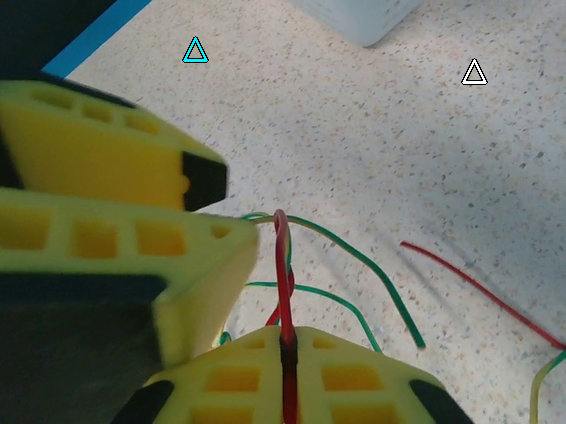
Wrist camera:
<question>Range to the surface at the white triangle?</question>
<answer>24.8 centimeters</answer>
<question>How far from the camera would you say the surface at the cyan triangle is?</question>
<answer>36.4 centimeters</answer>
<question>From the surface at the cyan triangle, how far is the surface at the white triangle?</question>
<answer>26.9 centimeters</answer>
